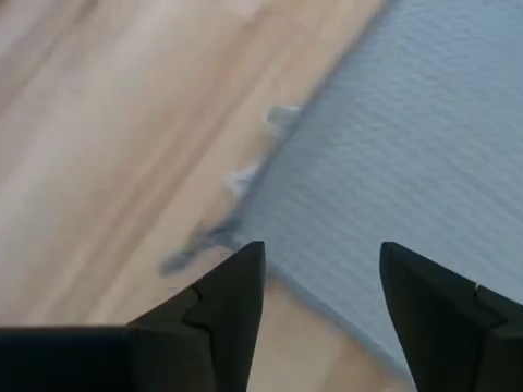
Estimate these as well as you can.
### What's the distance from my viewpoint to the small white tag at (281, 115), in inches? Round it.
It's roughly 7 inches from the lens.

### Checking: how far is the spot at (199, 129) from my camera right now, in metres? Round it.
Somewhere near 0.19 metres.

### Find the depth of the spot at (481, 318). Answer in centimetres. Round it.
Depth: 6 centimetres.

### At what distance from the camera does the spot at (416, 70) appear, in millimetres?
The camera is 180 millimetres from the spot at (416, 70).

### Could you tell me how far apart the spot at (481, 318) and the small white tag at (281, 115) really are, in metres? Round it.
I get 0.15 metres.

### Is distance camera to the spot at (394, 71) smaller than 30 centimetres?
Yes.

